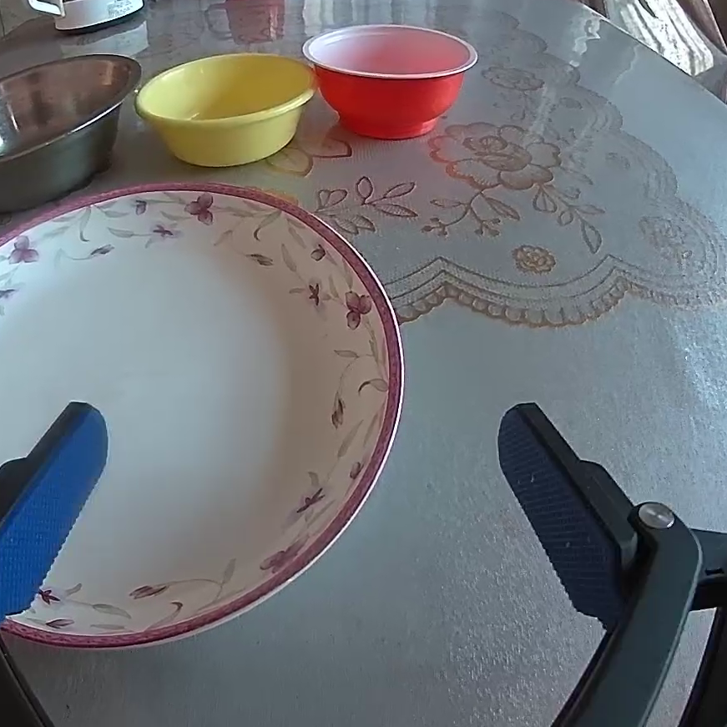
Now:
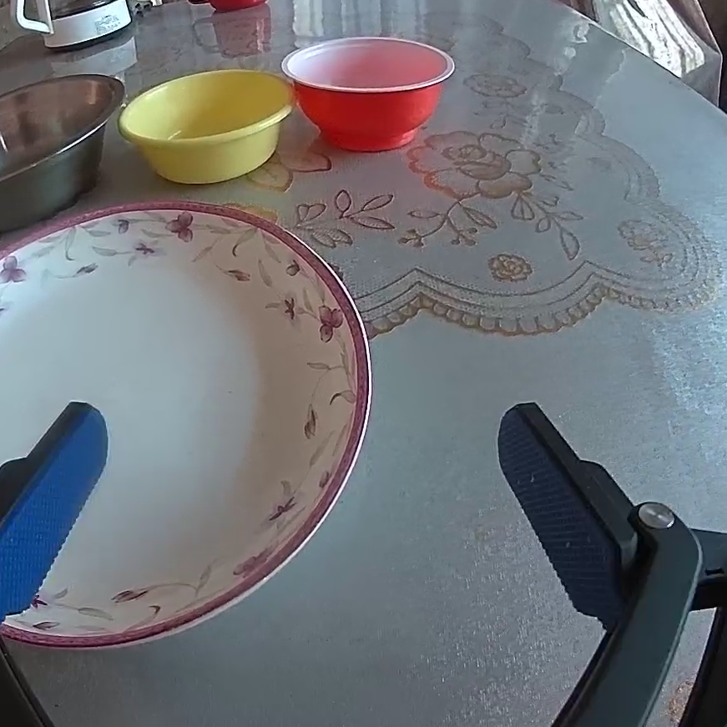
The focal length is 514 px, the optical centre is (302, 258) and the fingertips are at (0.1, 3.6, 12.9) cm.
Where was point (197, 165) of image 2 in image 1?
[215, 148]
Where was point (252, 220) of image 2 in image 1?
[275, 203]
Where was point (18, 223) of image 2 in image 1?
[29, 203]
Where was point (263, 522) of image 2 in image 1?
[290, 515]
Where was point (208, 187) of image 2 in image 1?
[226, 170]
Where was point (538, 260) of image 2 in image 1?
[561, 253]
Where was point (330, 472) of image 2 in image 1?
[361, 463]
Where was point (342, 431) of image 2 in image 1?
[372, 420]
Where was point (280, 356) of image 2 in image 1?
[304, 343]
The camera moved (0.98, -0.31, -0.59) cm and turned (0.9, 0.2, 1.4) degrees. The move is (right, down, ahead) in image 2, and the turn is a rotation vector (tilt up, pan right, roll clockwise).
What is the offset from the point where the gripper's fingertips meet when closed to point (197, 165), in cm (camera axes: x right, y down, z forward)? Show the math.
Match in image 1: (215, 148)
Lens distortion: too large to triangulate
Depth by eye ~ 29.3 cm
Right of the camera ~ -6.1 cm
Down from the camera ~ -5.5 cm
From the fingertips = (right, down, depth) - fingertips = (-6.1, -5.5, 29.3) - (0.1, 3.6, 12.9) = (-6.2, -9.1, 16.4) cm
Is that point where the fingertips would close? no
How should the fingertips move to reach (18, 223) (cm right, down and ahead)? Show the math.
Match in image 1: (29, 203)
Lens distortion: too large to triangulate
Depth by eye ~ 28.5 cm
Right of the camera ~ -17.7 cm
Down from the camera ~ -2.2 cm
From the fingertips = (right, down, depth) - fingertips = (-17.7, -2.2, 28.5) - (0.1, 3.6, 12.9) = (-17.8, -5.8, 15.6) cm
Is that point where the fingertips would close? no
